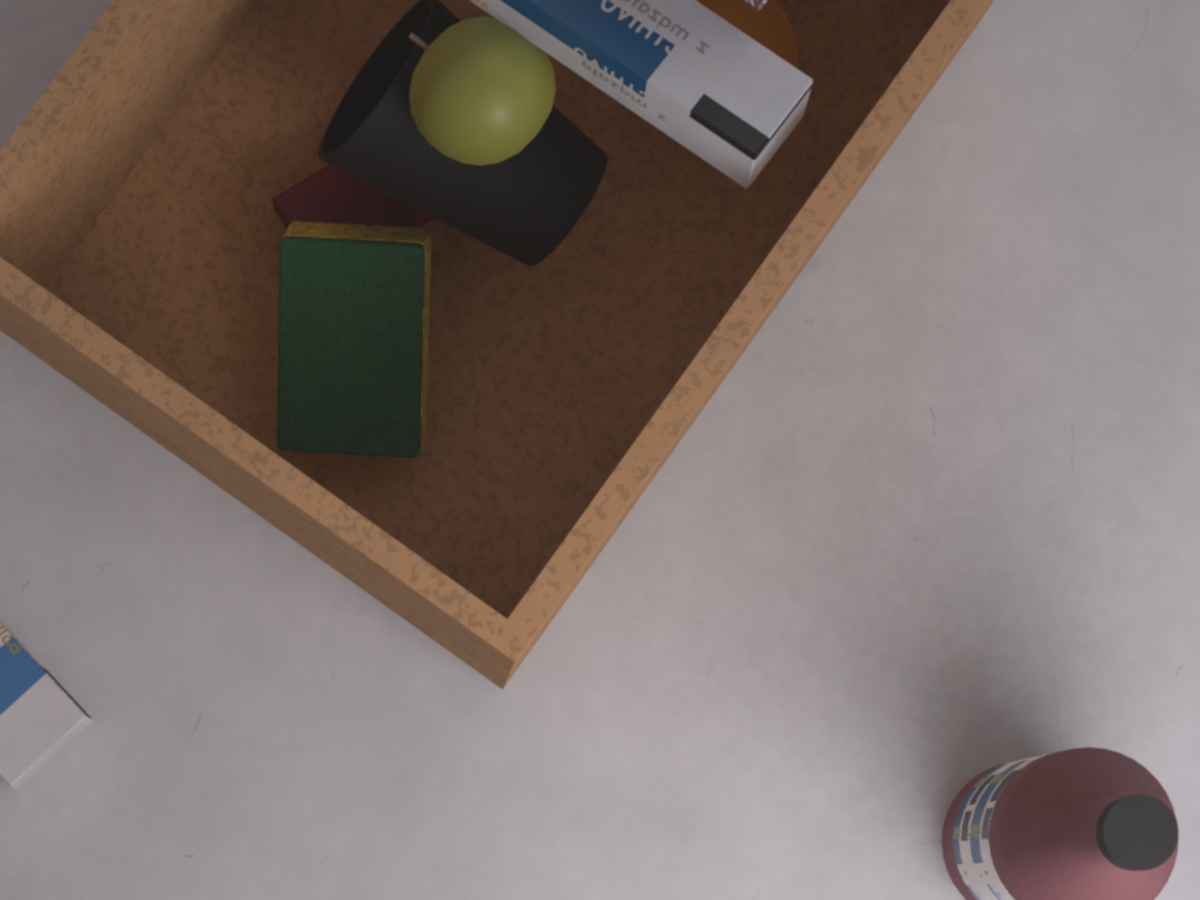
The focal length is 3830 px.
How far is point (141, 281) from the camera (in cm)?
182.0
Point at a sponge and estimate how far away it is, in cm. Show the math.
Location: (353, 339)
Edges: (350, 454), (355, 225)
Apparent size = √((355 - 350)² + (454 - 225)²) = 229 px
Actual size ≈ 10.7 cm
Distance from the camera = focal length × actual size / apparent size = 3830 × 10.7 / 229 = 179.0 cm
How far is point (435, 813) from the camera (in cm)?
180.0
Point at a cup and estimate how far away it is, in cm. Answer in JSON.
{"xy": [444, 187], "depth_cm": 173.2}
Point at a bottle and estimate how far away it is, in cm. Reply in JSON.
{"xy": [1062, 830], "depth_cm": 158.4}
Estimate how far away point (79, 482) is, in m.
1.810
